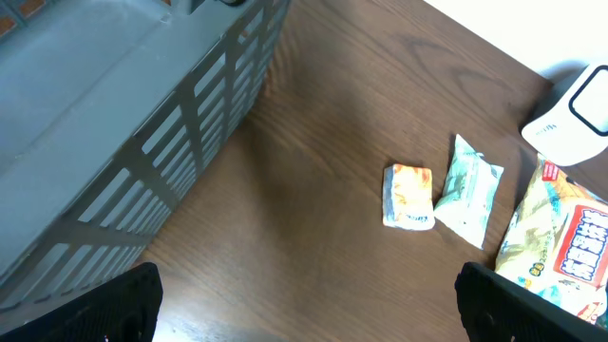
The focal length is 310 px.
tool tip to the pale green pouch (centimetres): 32.7
